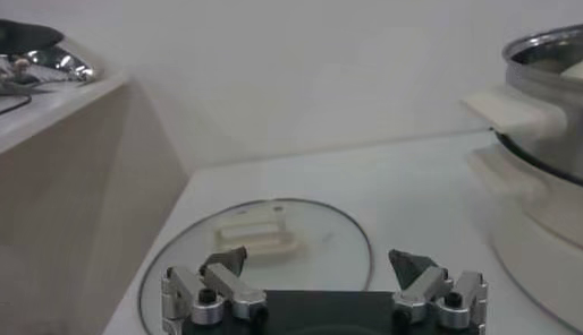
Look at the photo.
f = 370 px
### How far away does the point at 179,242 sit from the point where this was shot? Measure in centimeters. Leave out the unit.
52.5

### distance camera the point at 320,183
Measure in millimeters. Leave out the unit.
610

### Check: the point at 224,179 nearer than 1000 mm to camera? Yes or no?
Yes

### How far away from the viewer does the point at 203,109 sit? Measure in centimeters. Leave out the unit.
68.9

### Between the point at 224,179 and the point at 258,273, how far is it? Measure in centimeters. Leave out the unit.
26.9

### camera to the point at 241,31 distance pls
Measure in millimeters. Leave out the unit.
622

